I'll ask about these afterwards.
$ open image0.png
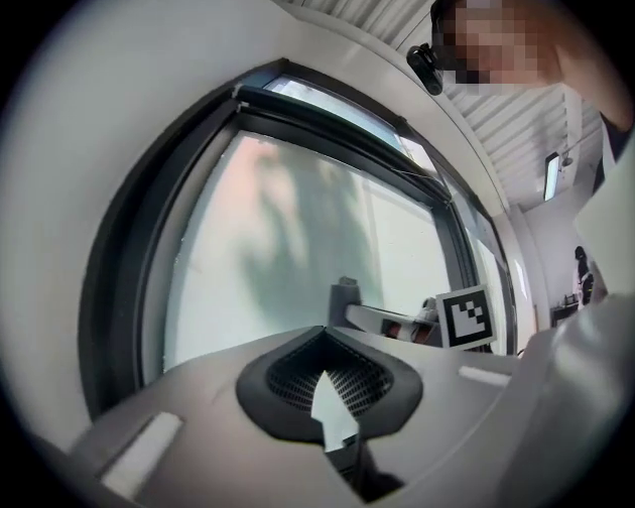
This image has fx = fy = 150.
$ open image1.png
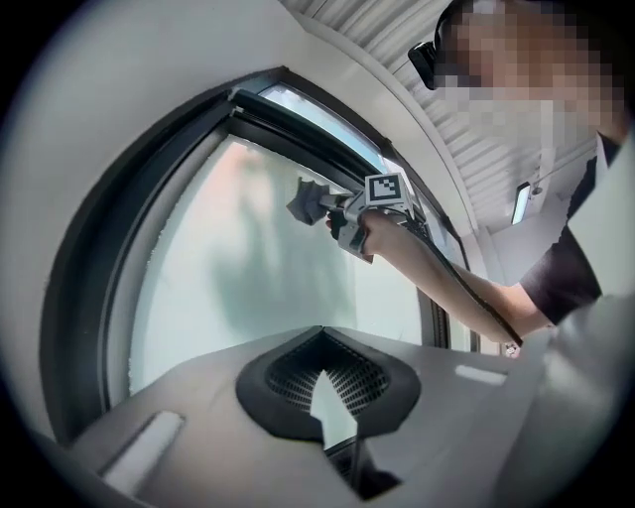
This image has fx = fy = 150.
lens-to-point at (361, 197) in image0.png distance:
41.6 cm.
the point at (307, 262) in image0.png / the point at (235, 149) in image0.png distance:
33.1 cm.
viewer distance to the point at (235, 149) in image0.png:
30.6 cm.
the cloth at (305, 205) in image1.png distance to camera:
32.2 cm.
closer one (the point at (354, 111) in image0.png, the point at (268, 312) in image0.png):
The point at (268, 312) in image0.png.
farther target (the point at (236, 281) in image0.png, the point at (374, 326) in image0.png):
The point at (236, 281) in image0.png.
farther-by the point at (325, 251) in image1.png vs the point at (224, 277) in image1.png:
13.6 cm.
